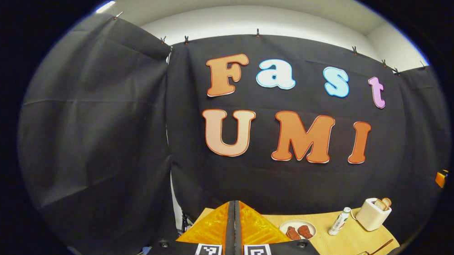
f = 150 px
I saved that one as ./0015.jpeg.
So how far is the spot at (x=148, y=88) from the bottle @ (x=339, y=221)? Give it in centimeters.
127.3 cm
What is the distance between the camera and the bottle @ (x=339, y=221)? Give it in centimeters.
34.5 cm
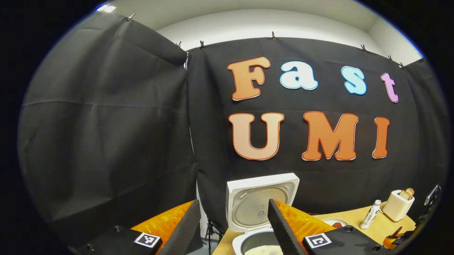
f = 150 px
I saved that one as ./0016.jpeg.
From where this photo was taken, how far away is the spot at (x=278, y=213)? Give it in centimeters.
10.5 cm
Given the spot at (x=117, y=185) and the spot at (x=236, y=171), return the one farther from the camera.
The spot at (x=236, y=171)
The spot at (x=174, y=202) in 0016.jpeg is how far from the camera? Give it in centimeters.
68.6 cm
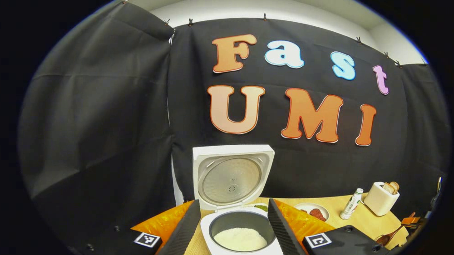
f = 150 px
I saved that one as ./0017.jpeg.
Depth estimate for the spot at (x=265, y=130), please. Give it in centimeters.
73.6 cm
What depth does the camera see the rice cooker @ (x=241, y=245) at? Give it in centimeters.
32.9 cm
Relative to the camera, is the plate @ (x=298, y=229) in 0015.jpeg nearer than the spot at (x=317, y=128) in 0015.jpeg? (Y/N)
Y
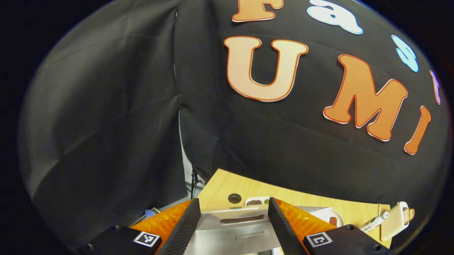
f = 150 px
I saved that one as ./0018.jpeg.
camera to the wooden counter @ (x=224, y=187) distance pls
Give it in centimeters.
56.2 cm
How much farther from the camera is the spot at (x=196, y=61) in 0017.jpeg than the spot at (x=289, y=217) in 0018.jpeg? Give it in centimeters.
70.6 cm
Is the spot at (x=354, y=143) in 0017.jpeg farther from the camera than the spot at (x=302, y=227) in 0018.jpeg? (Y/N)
Y
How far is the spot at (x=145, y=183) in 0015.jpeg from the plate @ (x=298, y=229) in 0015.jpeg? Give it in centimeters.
89.1 cm
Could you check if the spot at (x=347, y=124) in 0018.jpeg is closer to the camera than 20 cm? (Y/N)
N
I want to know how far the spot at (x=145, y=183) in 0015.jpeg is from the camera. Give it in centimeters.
71.3 cm
